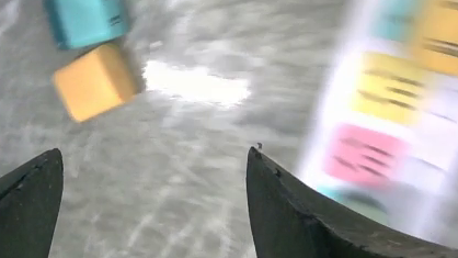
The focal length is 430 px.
How big is the sideways gap from the hand to the socket at column 449, row 102, and which way? Answer in a sentence. To be in line with the socket at column 449, row 102, the fingertips should slide 15.0 cm to the right.
The socket at column 449, row 102: how far in front of the fingers, along the direction the hand points? Answer in a sentence. For the fingertips to be even with the socket at column 449, row 102, the arm must advance 6.3 cm.
